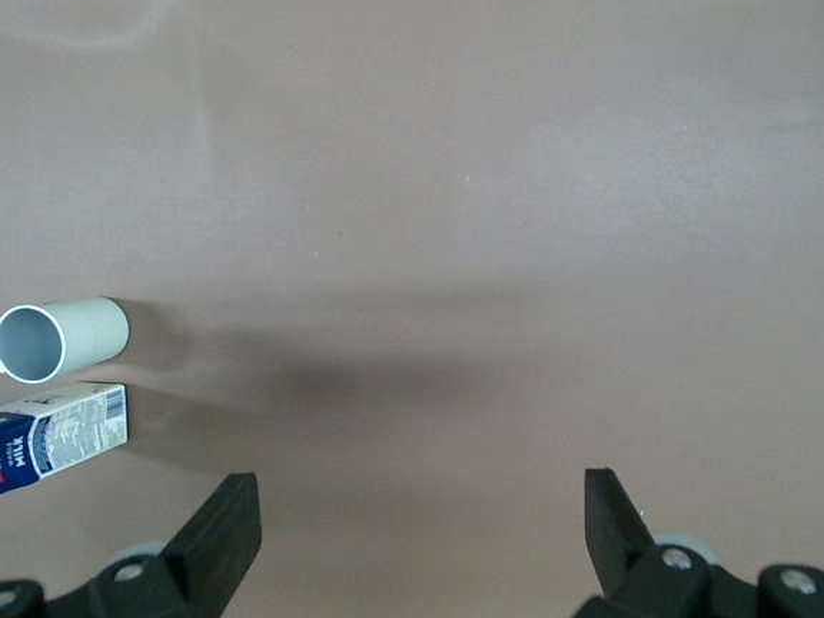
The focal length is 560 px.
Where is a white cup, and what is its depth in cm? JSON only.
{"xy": [49, 339], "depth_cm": 59.4}
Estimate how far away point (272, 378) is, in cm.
63.0
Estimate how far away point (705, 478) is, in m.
0.563
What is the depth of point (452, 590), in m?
0.620
